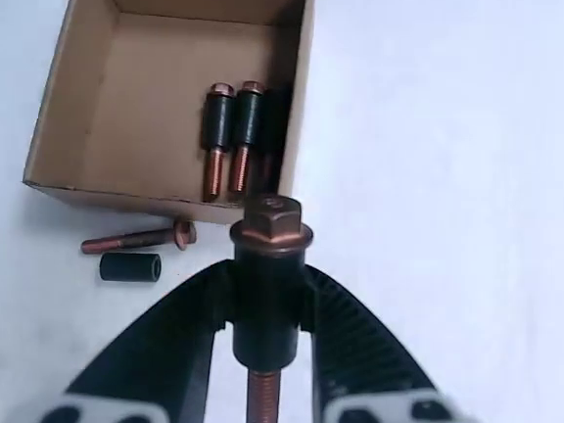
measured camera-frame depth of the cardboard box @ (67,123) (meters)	0.289
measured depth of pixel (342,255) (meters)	0.279
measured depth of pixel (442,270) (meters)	0.275
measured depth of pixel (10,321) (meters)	0.278
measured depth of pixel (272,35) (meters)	0.326
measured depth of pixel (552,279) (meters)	0.270
